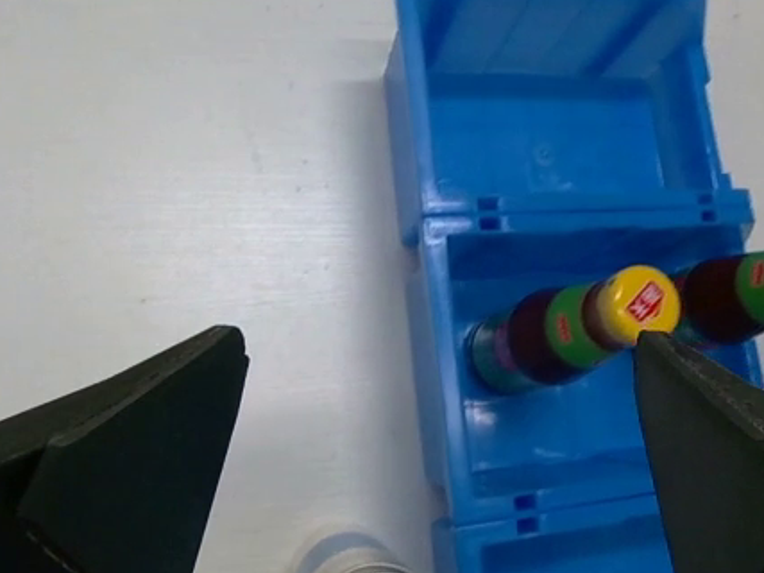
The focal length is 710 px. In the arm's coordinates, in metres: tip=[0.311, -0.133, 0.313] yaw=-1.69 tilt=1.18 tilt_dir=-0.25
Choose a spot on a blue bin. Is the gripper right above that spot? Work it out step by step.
Blue bin: at (555, 156)
Going straight down, the gripper lands at: (305, 424)
Error right in the picture ≈ 0.166 m
Error up in the picture ≈ 0.193 m
Picture right, in the arm's axes = (cos(yaw), sin(yaw)) = (cos(-1.69), sin(-1.69)) = (-0.119, -0.993)
Picture up, in the arm's axes = (-sin(yaw), cos(yaw)) = (0.993, -0.119)
Move = error right × picture right + error up × picture up = 0.166 × (-0.119, -0.993) + 0.193 × (0.993, -0.119) = (0.172, -0.188) m
New position = tip + move = (0.311, -0.133) + (0.172, -0.188) = (0.483, -0.321) m
Length of the move = √(0.172² + (-0.188)²) = 0.255 m
Lined up (within 0.02 m)? 0.255 ≥ 0.02, so no
